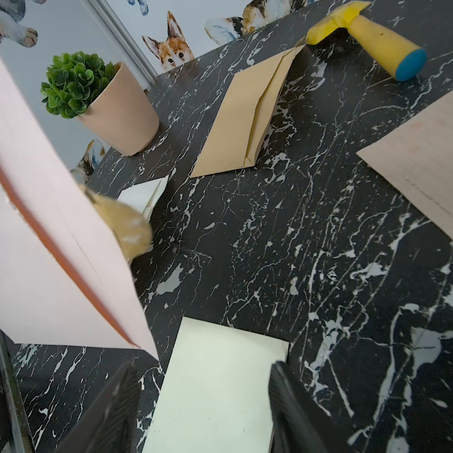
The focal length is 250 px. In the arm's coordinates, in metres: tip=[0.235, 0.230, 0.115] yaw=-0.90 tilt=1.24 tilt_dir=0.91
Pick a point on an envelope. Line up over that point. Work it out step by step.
Envelope: at (236, 137)
Where the gripper would land: (297, 409)
Gap right in the picture ≈ -0.013 m
Gap up in the picture ≈ 0.290 m
Picture right, in the arm's axes = (cos(yaw), sin(yaw)) = (cos(-0.90), sin(-0.90)) = (0.622, -0.783)
Picture up, in the arm's axes = (-sin(yaw), cos(yaw)) = (0.783, 0.622)
Move = gap right × picture right + gap up × picture up = -0.013 × (0.622, -0.783) + 0.290 × (0.783, 0.622) = (0.219, 0.191) m
Goal = tip + move = (0.235, 0.230) + (0.219, 0.191) = (0.454, 0.421) m
Length of the move = √(0.219² + 0.191²) = 0.291 m
Lined up before the move (within 0.02 m)? 0.291 ≥ 0.02, so no
